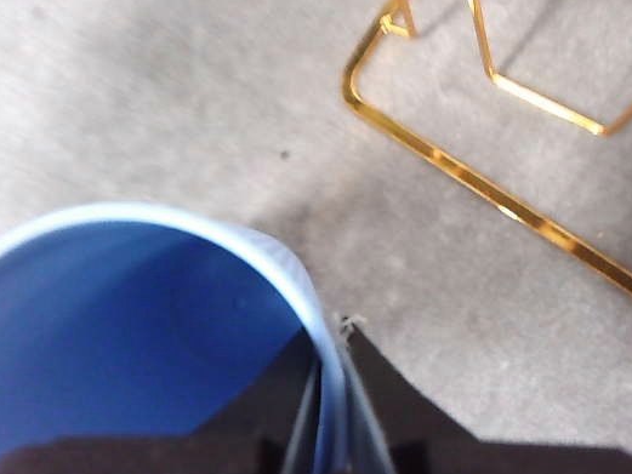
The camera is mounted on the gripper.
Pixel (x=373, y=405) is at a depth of 89 millimeters.
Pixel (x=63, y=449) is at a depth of 57 millimeters.
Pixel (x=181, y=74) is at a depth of 242 millimeters.
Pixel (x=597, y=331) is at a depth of 187 millimeters.
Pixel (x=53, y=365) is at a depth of 148 millimeters.
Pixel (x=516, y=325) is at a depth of 195 millimeters.
